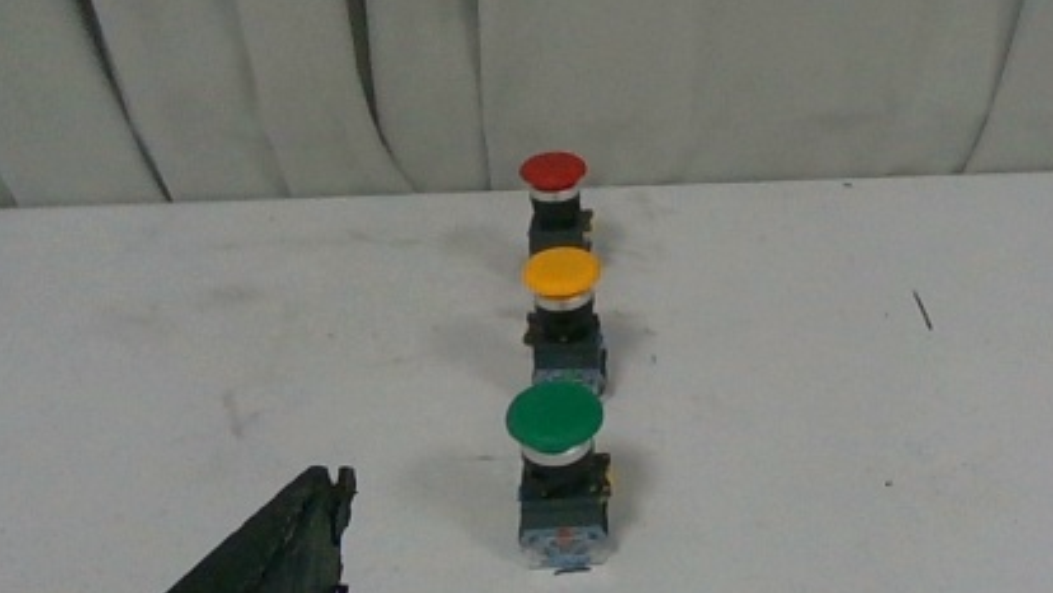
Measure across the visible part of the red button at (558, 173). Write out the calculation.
Actual size ≈ 3.7 cm
Edges: (520, 173), (586, 173)
Size in pixels = 586 − 520 = 66 px
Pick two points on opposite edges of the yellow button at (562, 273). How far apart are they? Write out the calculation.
Actual size ≈ 3.5 cm
Edges: (525, 273), (598, 273)
Size in pixels = 598 − 525 = 73 px
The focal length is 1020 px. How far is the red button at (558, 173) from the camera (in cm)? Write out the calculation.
Depth = focal length × actual size ÷ size in pixels = 1020 × 3.7 ÷ 66 = 57.2 cm
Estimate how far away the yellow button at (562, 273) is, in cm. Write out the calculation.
Depth = focal length × actual size ÷ size in pixels = 1020 × 3.5 ÷ 73 = 48.9 cm
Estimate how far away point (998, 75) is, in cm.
66.1
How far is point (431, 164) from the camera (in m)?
0.69
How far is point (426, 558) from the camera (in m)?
0.43
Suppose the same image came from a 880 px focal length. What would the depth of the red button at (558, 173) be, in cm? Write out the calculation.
Depth = focal length × actual size ÷ size in pixels = 880 × 3.7 ÷ 66 = 49.3 cm
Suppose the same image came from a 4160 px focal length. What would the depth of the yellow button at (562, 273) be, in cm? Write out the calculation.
Depth = focal length × actual size ÷ size in pixels = 4160 × 3.5 ÷ 73 = 199.5 cm
